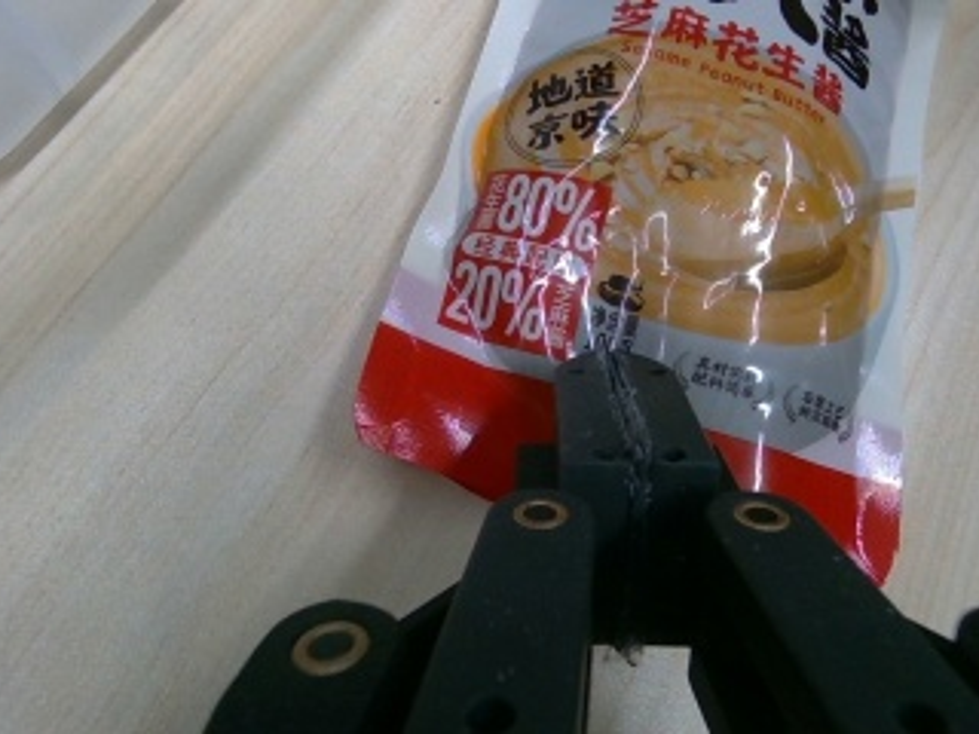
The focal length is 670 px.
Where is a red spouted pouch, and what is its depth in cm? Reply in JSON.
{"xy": [671, 218], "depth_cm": 11.0}
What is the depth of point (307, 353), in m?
0.111
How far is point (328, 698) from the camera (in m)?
0.049
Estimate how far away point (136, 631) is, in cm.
9.5
